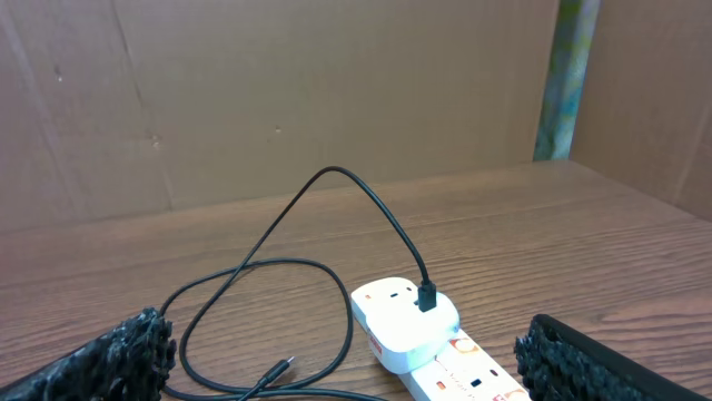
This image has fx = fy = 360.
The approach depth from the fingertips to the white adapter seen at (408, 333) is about 12.7 cm.
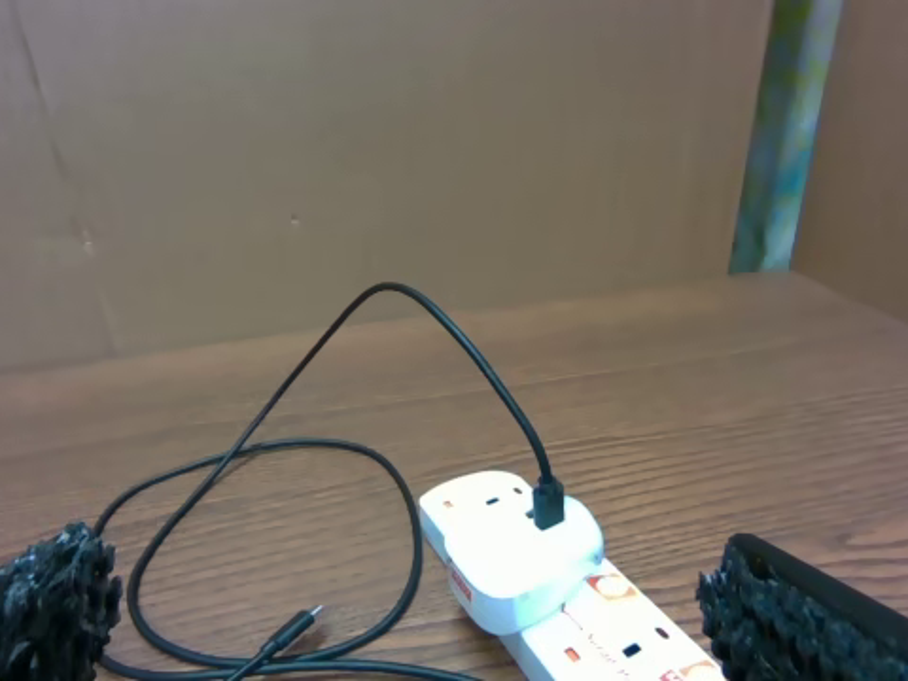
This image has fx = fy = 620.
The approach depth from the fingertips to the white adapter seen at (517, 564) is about 12.9 cm.
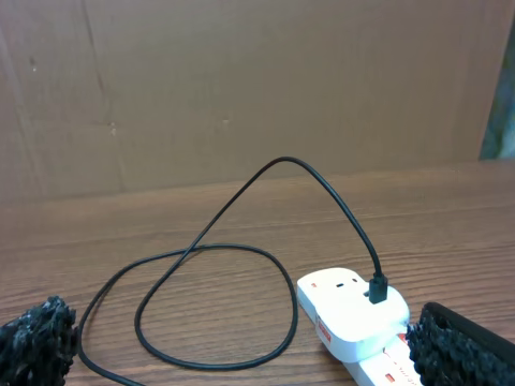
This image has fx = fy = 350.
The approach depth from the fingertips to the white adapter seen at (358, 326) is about 12.2 cm.
